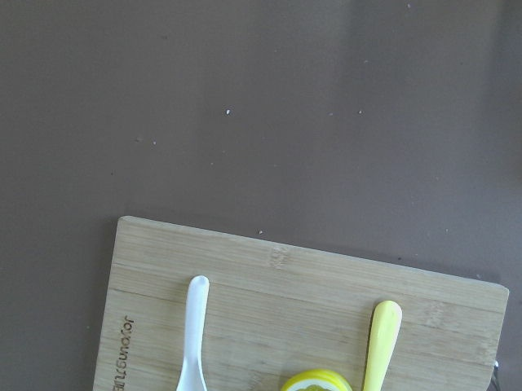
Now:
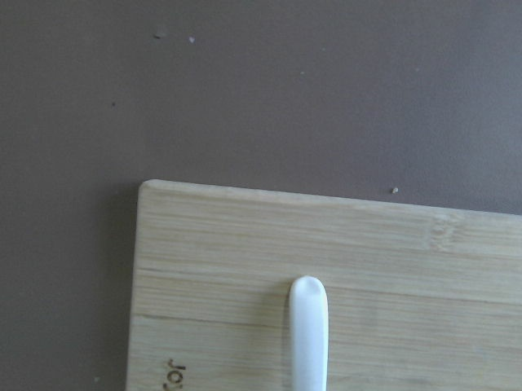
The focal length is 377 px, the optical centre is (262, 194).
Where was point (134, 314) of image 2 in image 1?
[109, 288]
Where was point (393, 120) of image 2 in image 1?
[261, 192]
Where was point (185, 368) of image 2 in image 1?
[133, 322]
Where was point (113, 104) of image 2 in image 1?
[112, 174]
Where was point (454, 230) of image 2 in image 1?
[284, 256]
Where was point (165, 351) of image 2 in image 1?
[124, 311]
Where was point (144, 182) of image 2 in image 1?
[121, 217]
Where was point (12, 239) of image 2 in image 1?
[53, 242]
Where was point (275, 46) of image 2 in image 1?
[198, 148]
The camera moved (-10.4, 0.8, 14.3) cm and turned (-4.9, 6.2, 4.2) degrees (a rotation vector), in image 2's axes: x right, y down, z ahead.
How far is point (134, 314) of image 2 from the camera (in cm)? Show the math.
Match in image 1: (109, 288)
Lens distortion: small
Corrected for the turn = (109, 288) rotated by (4.9, -6.2, -4.2) degrees = (69, 271)
Parallax in x = 69 - 134 = -65 px
Pixels from centre = 69 - 262 = -193 px
Depth = (focal length * move right - pixels from centre * move ahead) / parallax = (377 * (-10.4) - (-193) * 14.3) / (-65) = (-3920.8 - (-2759.9)) / (-65) = -1160.9 / (-65) = 17.9 cm
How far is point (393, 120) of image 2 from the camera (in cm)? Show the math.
Match in image 1: (261, 192)
Lens distortion: small
Corrected for the turn = (261, 192) rotated by (4.9, -6.2, -4.2) degrees = (219, 161)
Parallax in x = 219 - 393 = -174 px
Pixels from centre = 219 - 262 = -43 px
Depth = (focal length * move right - pixels from centre * move ahead) / parallax = (377 * (-10.4) - (-43) * 14.3) / (-174) = (-3920.8 - (-614.9)) / (-174) = -3305.9 / (-174) = 19.0 cm
